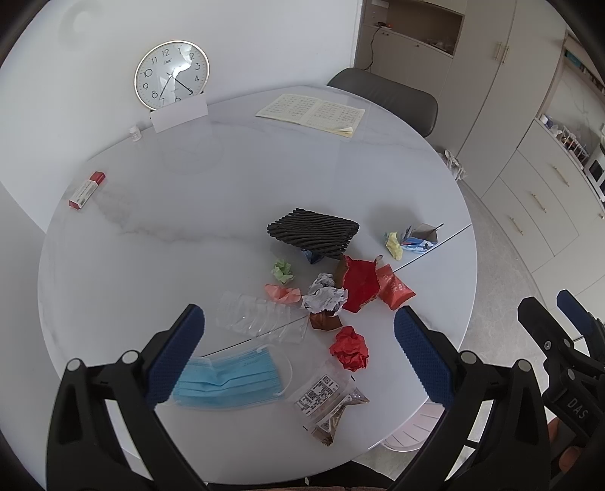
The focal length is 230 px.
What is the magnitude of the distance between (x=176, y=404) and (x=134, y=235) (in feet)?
1.14

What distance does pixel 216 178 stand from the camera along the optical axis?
0.49 metres

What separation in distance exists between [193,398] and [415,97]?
109.4cm

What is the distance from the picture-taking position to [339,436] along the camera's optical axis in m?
0.25

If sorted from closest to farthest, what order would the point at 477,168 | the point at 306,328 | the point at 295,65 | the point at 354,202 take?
the point at 306,328 < the point at 354,202 < the point at 295,65 < the point at 477,168

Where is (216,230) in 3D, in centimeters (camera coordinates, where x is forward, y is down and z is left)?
(42.2, -3.0, 15.3)

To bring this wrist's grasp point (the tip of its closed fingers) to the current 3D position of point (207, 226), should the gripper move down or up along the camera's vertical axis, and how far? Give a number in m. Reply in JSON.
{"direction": "up", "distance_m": 0.073}

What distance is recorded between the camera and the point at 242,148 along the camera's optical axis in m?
0.55

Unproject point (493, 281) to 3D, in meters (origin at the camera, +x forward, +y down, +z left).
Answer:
(1.178, 0.242, -1.347)

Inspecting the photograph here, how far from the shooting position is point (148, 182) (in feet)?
1.61

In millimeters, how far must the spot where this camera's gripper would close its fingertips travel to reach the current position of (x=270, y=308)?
235

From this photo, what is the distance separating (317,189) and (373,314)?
10.89 inches

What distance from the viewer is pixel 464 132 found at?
1370 mm

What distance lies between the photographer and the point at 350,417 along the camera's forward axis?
268 millimetres

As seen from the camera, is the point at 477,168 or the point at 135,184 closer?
the point at 135,184

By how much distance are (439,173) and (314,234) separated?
0.44m

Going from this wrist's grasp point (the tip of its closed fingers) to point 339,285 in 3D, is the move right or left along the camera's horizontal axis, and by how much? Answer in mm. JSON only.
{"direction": "right", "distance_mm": 58}

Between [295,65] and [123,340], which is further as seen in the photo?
[295,65]

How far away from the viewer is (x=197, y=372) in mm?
288

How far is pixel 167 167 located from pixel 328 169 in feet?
1.34

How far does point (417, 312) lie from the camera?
351mm

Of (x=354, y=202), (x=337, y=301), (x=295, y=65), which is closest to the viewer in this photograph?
(x=337, y=301)

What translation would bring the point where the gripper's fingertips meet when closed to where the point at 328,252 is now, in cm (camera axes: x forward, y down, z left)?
(20.9, -2.6, -4.5)

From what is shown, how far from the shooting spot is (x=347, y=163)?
1.735ft

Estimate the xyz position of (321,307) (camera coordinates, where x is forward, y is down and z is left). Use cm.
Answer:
(29.9, 8.0, -3.1)

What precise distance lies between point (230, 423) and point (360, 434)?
193 millimetres

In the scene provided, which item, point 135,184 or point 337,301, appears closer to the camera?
point 337,301
